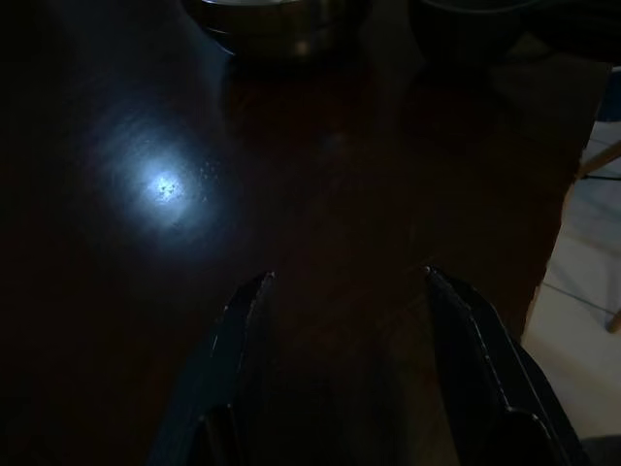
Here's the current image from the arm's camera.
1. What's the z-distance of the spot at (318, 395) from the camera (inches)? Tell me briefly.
Measured from the camera, the spot at (318, 395) is 6.1in away.
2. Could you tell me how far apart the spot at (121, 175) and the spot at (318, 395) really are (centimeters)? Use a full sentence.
In the real scene, the spot at (121, 175) and the spot at (318, 395) are separated by 18.3cm, point to point.
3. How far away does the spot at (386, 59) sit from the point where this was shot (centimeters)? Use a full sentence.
The spot at (386, 59) has a depth from the camera of 28.9cm.
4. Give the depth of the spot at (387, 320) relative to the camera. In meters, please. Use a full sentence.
Seen from the camera, the spot at (387, 320) lies at a depth of 0.172m.
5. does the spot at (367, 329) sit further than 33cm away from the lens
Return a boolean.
False
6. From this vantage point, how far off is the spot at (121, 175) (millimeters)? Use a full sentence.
The distance between the lens and the spot at (121, 175) is 247mm.
